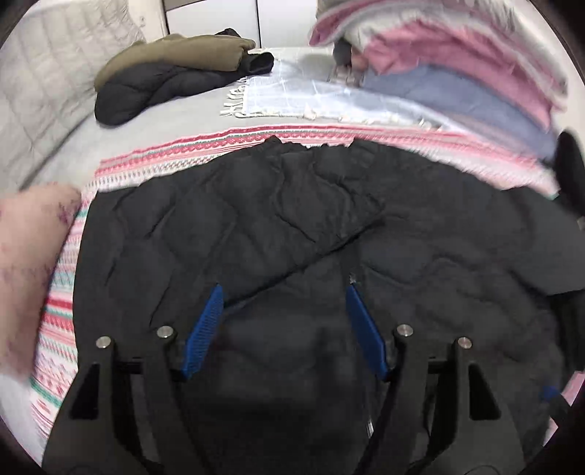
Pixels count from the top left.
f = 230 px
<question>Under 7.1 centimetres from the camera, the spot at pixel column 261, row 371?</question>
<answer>No.</answer>
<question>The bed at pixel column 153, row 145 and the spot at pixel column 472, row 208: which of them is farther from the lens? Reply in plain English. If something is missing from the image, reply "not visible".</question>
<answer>It's the bed at pixel column 153, row 145.</answer>
